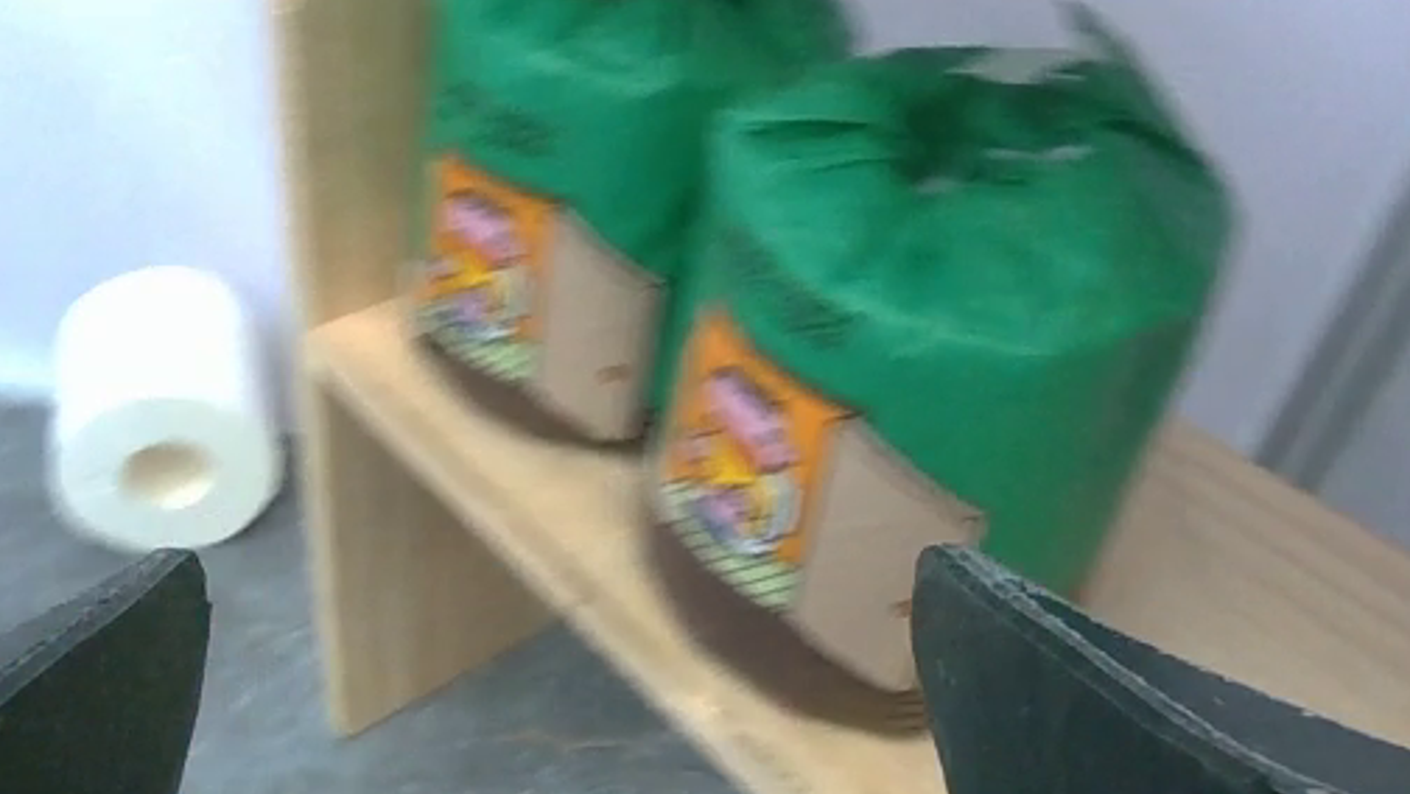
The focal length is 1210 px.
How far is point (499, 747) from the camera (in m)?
0.520
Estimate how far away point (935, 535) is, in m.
0.227
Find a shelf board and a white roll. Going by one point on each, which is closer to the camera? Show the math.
Shelf board: pixel (1246, 580), depth ≈ 32.2 cm
White roll: pixel (160, 429), depth ≈ 54.6 cm
Depths: 32.2 < 54.6
Answer: shelf board
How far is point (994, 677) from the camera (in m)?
0.122
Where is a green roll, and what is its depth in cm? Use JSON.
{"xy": [639, 9], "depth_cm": 28.1}
